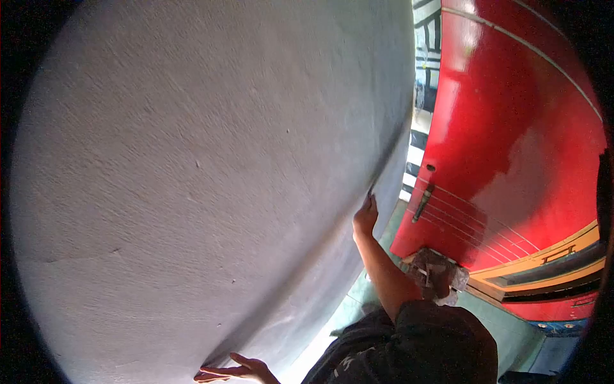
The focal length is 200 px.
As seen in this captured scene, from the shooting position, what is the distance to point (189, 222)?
0.501 ft

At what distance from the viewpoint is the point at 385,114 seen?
45.3 centimetres

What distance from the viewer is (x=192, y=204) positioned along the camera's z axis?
14.9cm

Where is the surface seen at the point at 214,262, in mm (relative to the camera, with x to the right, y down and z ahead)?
(-110, 72, 197)

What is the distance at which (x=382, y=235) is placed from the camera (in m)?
1.462

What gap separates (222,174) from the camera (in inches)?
6.49

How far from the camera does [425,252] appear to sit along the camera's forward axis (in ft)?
2.296

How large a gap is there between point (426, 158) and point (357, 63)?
224 mm

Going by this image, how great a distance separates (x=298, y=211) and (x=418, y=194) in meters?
0.368

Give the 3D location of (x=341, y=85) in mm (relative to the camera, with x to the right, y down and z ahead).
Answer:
(44, -166, 251)

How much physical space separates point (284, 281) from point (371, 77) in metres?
0.443

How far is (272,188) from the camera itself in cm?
23.5

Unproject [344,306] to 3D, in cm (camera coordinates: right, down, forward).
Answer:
(24.8, 80.2, 130.6)

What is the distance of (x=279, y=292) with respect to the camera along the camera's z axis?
387 mm

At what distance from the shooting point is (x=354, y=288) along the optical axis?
131.1 cm
